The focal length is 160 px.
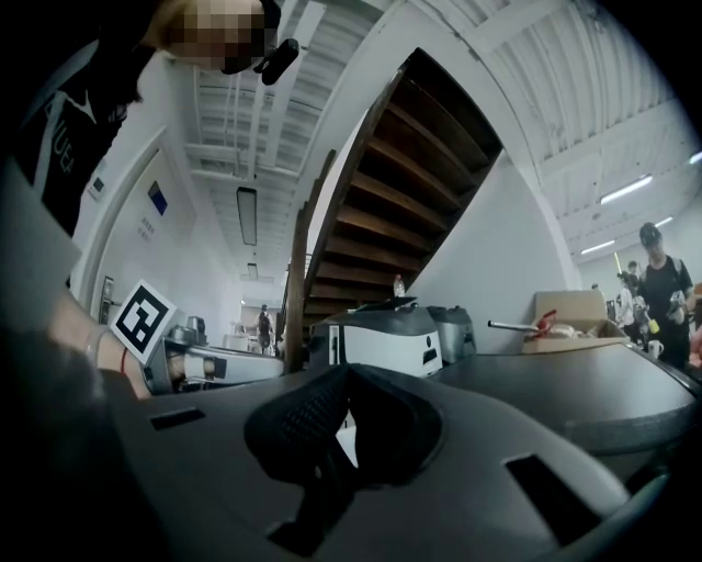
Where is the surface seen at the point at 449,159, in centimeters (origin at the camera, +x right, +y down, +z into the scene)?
(80.4, -100.7, 108.3)

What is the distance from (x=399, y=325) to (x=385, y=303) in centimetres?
16.3

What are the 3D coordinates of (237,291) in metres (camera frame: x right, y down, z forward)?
(-3.029, 0.281, 3.861)

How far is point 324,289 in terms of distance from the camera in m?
1.715

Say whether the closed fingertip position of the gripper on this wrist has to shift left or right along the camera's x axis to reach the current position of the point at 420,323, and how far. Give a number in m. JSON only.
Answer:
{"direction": "right", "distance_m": 0.309}

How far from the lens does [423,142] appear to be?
96.6cm

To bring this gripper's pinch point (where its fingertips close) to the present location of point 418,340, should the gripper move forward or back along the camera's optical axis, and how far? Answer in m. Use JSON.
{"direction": "forward", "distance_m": 0.530}

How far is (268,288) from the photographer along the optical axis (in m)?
4.461

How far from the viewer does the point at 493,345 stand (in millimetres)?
1134

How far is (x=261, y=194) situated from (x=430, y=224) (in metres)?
2.032

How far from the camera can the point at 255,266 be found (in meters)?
3.379

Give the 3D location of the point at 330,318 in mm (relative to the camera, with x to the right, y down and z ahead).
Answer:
(-116, 203, 866)

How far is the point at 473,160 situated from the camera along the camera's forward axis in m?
1.170

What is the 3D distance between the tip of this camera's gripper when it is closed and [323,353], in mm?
792

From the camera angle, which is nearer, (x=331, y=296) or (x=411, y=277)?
(x=331, y=296)

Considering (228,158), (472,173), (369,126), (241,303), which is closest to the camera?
(369,126)

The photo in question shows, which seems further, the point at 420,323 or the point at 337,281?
the point at 337,281

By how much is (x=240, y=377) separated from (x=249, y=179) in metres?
1.798

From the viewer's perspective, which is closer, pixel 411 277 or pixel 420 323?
pixel 420 323

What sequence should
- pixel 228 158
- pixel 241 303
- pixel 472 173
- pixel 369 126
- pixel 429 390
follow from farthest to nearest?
pixel 241 303 → pixel 472 173 → pixel 228 158 → pixel 369 126 → pixel 429 390

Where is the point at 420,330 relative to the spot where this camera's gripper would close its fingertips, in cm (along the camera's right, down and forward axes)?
(30.1, 16.3, 56.3)

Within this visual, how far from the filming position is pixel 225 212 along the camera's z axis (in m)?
2.022

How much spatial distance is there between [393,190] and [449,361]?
1.346 metres

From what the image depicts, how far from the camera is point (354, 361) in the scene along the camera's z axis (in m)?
0.644

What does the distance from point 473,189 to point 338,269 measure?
160.7cm

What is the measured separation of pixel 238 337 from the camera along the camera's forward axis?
317.6 centimetres

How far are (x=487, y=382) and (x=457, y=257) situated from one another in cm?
149.9
